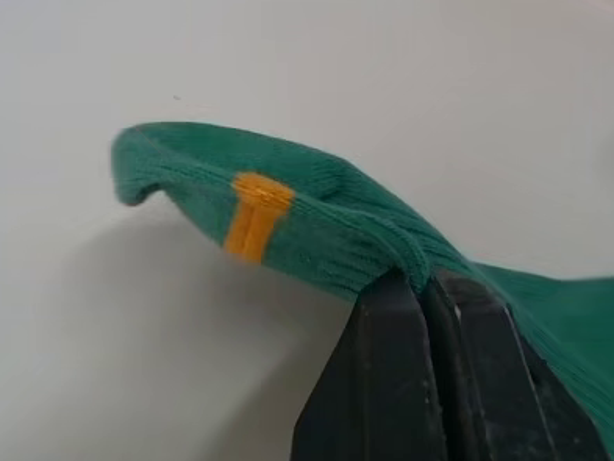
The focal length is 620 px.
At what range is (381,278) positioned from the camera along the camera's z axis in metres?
0.081

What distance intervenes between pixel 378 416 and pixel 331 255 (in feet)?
0.113

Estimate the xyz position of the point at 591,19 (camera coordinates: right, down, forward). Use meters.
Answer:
(0.157, -0.117, 0.325)

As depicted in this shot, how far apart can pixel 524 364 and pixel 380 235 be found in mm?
29

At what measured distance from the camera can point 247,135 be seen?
0.374ft

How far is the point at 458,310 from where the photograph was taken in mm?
73

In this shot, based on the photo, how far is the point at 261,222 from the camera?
9.3cm

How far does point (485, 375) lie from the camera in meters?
0.064

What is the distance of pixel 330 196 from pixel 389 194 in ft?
0.035

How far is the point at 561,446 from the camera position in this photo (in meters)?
0.058

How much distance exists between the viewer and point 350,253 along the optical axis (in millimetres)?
90

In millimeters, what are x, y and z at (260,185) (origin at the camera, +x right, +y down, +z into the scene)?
(-7, -7, 93)

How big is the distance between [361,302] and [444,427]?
1.9cm

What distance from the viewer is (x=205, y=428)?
0.387ft

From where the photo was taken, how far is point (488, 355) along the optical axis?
66 millimetres

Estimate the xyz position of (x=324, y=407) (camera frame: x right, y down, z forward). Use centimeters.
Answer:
(0.2, 1.9, 6.5)

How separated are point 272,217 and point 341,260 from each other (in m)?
0.012
